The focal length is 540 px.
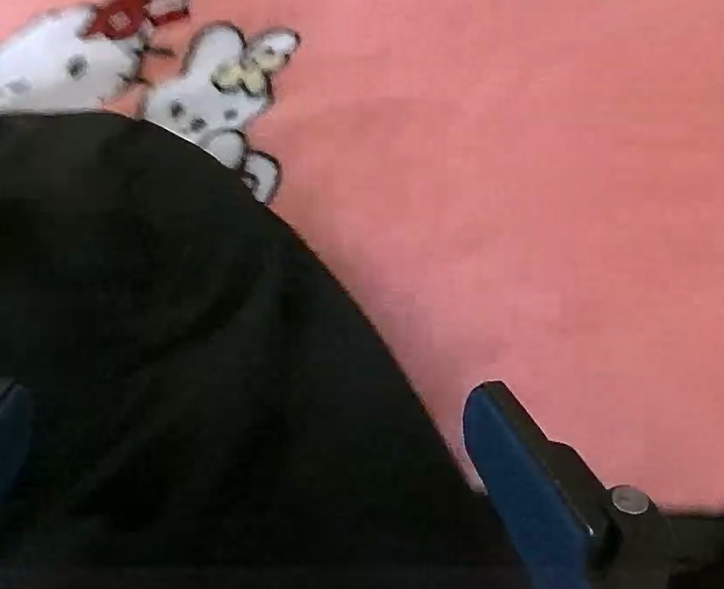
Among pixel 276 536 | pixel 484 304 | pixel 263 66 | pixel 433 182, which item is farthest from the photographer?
pixel 263 66

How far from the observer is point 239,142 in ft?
0.739

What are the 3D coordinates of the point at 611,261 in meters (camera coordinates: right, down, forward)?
(0.098, -0.010, 0.195)

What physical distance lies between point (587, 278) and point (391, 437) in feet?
0.313

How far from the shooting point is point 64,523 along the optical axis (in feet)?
0.433

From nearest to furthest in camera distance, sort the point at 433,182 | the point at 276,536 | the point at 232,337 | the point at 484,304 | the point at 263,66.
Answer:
the point at 276,536 → the point at 232,337 → the point at 484,304 → the point at 433,182 → the point at 263,66

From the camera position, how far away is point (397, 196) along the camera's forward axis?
0.210m

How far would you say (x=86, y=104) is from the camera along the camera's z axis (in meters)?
0.241

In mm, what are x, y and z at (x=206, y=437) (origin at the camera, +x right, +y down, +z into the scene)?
(-44, 43, 150)

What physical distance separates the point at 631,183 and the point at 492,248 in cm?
7.4

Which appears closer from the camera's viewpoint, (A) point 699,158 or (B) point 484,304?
(B) point 484,304

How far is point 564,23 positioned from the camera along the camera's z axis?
0.254 meters

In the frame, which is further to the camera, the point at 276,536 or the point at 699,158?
the point at 699,158

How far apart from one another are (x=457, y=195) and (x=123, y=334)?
0.134 metres

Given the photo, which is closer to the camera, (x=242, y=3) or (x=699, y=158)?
(x=699, y=158)

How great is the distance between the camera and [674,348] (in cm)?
17.9

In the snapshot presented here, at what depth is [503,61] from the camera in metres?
0.241

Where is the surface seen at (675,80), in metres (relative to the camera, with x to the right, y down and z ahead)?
(0.171, -0.103, 0.235)

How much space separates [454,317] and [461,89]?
0.365 feet

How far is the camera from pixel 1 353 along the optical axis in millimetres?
148

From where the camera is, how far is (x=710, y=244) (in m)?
0.195

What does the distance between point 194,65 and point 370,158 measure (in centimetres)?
11.1

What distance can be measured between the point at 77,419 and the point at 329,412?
77mm
